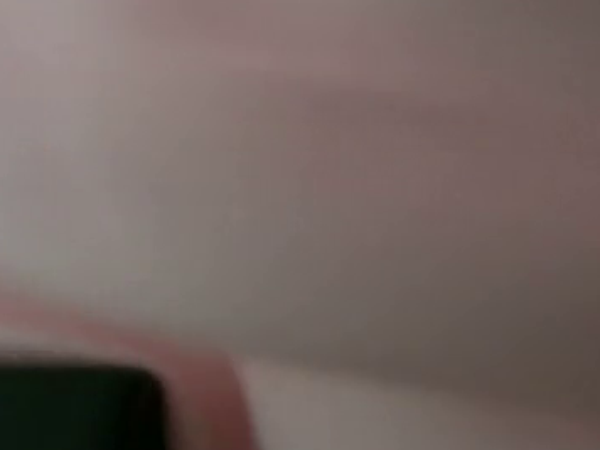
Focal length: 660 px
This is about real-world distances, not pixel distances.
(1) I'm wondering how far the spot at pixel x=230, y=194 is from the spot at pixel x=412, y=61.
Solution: 5.9 centimeters
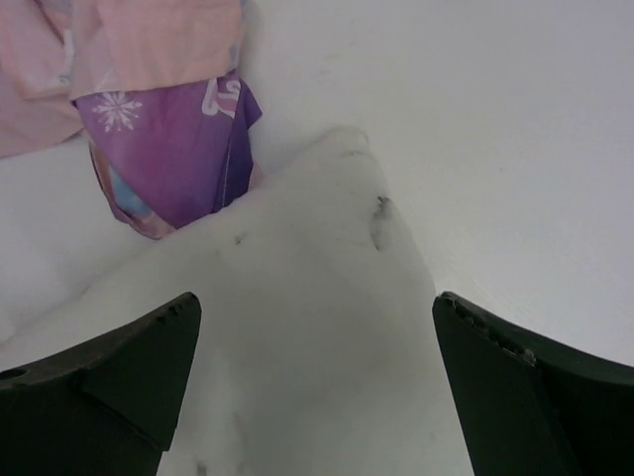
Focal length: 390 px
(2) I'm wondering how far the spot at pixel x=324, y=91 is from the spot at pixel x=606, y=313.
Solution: 29.8 centimeters
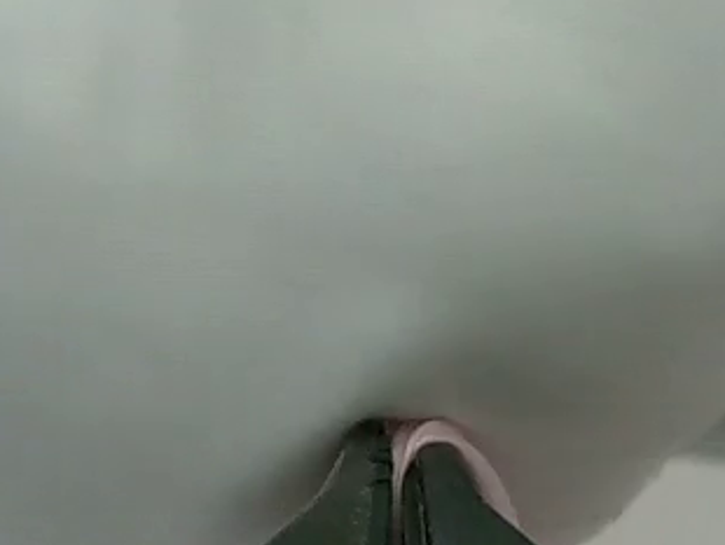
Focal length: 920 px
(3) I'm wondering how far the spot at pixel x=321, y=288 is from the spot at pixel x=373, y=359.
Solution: 1.4 centimeters
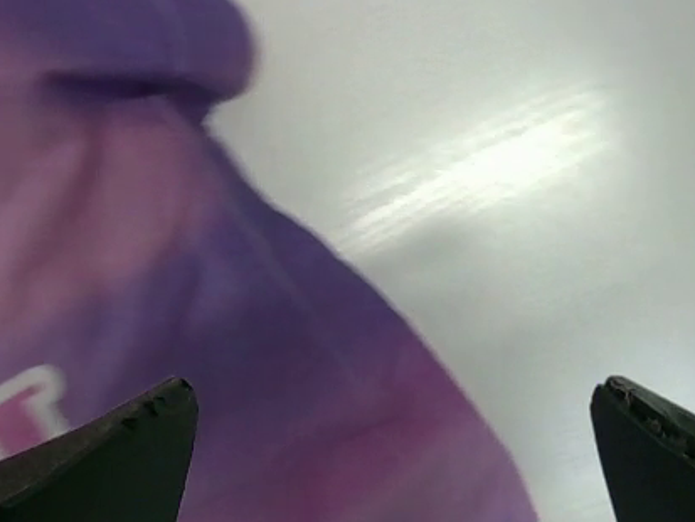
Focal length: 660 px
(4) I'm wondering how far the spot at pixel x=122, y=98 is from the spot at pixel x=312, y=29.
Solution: 10.3 centimeters
